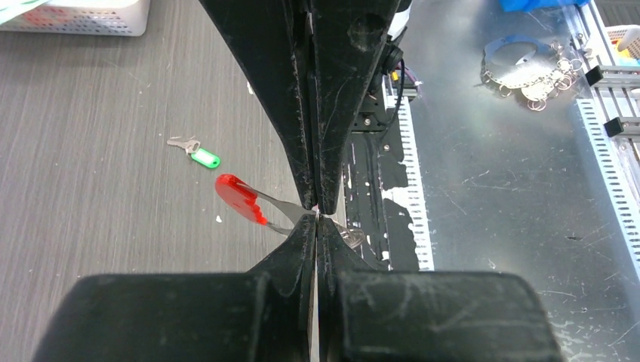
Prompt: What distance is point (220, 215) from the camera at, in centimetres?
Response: Approximately 48.5 centimetres.

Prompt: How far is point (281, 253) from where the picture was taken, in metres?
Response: Approximately 0.097 metres.

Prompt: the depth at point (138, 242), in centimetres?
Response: Approximately 46.2 centimetres.

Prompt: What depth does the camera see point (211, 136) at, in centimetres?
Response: Approximately 52.5 centimetres.

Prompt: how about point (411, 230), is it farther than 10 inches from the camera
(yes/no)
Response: Yes.

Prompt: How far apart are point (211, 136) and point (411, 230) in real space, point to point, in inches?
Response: Approximately 13.8 inches.

